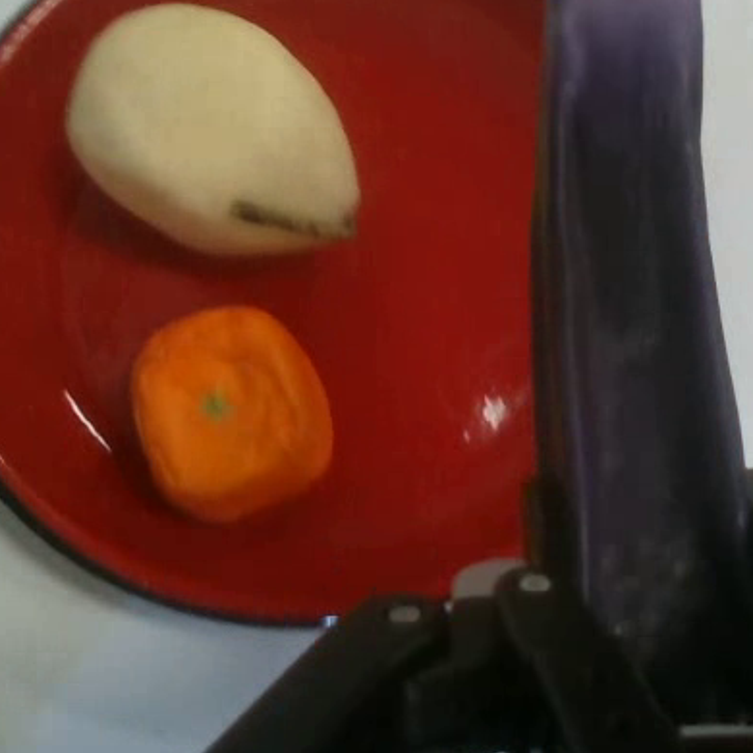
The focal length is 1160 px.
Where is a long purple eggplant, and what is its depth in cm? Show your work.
Location: (638, 416)
Opposite edges: (536, 314), (714, 294)
Size in pixels = sqrt((714 - 536)^2 + (314 - 294)^2) = 179 px
Actual size: about 2.8 cm
Depth = focal length * actual size / size in pixels = 1160 * 2.8 / 179 = 18.1 cm
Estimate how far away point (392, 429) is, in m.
0.385
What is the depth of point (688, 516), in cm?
17.2
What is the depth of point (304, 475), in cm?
35.0
